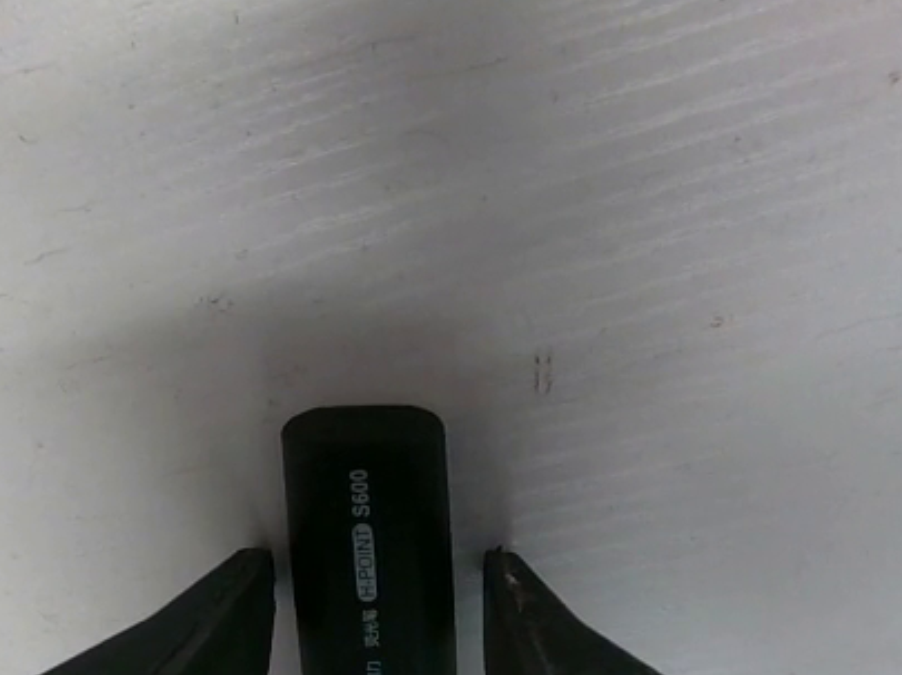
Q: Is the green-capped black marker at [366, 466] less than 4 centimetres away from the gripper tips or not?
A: yes
